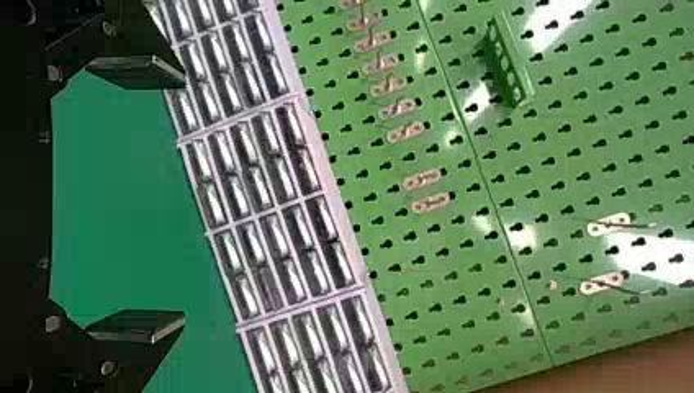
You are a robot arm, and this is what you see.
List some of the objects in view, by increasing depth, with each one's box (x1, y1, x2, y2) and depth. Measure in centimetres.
green terminal block: [484, 13, 535, 108]; 63.6 cm
green perforated board: [278, 0, 694, 391]; 68.5 cm

